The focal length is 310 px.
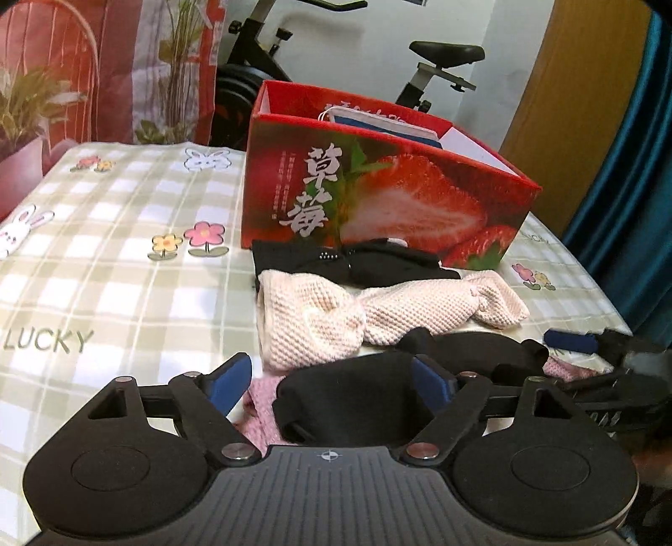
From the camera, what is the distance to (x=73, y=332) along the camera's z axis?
17.7 cm

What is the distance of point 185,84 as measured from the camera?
0.662m

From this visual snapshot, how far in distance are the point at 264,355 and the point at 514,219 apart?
0.983ft

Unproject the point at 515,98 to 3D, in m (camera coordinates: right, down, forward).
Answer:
(0.567, -0.574, 0.715)

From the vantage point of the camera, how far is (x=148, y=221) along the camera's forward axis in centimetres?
28.7

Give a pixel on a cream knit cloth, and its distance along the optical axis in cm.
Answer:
[378, 315], 23.2 cm

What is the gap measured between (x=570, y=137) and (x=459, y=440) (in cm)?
89.8

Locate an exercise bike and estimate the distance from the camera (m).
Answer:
[422,67], 0.805 m

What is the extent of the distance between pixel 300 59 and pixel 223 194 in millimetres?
1075

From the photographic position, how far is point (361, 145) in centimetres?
23.3

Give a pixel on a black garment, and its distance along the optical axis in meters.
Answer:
(357, 262), 0.271 meters

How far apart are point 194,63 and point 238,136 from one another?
371mm

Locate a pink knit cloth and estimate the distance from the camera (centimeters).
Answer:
(263,410), 16.6 centimeters

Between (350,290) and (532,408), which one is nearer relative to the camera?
(532,408)

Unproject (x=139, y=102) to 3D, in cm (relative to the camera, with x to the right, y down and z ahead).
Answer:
(-43.6, -41.3, 52.4)

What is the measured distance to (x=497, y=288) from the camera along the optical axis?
28.6 centimetres

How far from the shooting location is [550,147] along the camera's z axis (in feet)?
2.017

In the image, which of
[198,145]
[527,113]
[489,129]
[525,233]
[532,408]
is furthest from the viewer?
[489,129]

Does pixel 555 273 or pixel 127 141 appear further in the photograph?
pixel 127 141

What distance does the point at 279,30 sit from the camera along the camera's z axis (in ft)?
2.509

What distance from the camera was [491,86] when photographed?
2.811 ft

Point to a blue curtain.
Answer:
[638, 189]

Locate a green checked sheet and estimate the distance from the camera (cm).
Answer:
(105, 251), 24.1 cm
